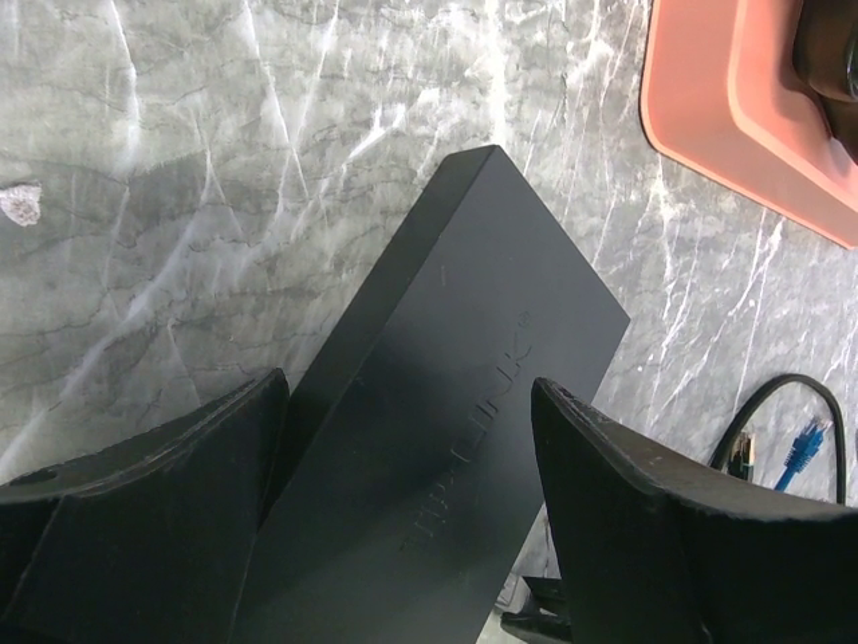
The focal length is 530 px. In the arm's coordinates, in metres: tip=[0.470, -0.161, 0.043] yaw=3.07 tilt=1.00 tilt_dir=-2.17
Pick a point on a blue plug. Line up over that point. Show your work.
Blue plug: pixel (806, 446)
Where the gripper would land: (406, 387)
Error right in the picture ≈ 0.345 m
Error up in the picture ≈ -0.079 m
Picture right, in the arm's axes = (cos(yaw), sin(yaw)) = (cos(3.07), sin(3.07)) = (-0.997, 0.072)
Picture up, in the arm's axes = (-sin(yaw), cos(yaw)) = (-0.072, -0.997)
Move = error right × picture right + error up × picture up = 0.345 × (-0.997, 0.072) + (-0.079) × (-0.072, -0.997) = (-0.338, 0.104) m
Goal = tip + move = (0.470, -0.161) + (-0.338, 0.104) = (0.132, -0.057) m
Length of the move = √((-0.338)² + 0.104²) = 0.354 m
Lined up already (within 0.02 m)? 0.354 ≥ 0.02, so no
